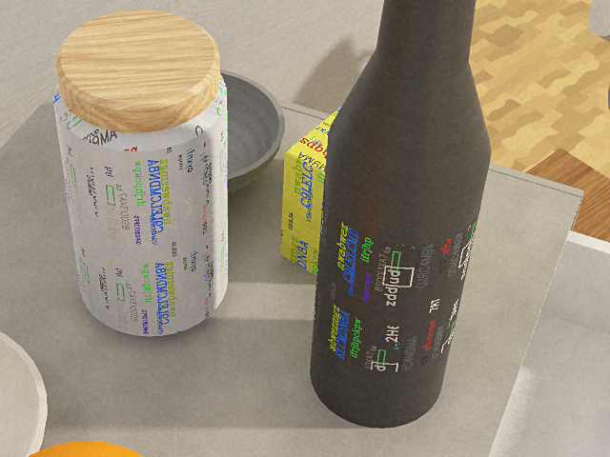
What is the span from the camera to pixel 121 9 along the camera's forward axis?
104.2 cm

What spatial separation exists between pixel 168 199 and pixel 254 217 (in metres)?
0.13

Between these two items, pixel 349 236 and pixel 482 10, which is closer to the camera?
pixel 349 236

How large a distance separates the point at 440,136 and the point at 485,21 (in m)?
2.75

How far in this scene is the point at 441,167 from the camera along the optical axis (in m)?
0.40

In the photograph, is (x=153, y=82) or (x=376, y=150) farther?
(x=153, y=82)

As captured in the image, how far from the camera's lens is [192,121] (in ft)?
1.49

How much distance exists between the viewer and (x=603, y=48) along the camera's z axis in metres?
3.01

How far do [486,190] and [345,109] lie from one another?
0.704 ft

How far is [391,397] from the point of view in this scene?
0.49m

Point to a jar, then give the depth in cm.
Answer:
[145,168], 45.3 cm

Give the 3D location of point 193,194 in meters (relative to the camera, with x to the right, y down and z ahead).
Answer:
(-0.046, -0.014, 0.474)

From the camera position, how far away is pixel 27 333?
532mm

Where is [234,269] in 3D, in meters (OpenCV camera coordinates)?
(-0.034, 0.020, 0.565)

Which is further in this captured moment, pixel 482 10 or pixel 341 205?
pixel 482 10

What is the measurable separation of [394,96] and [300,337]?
17.7 cm

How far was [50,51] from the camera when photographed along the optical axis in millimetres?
1010

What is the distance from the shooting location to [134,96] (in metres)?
0.44
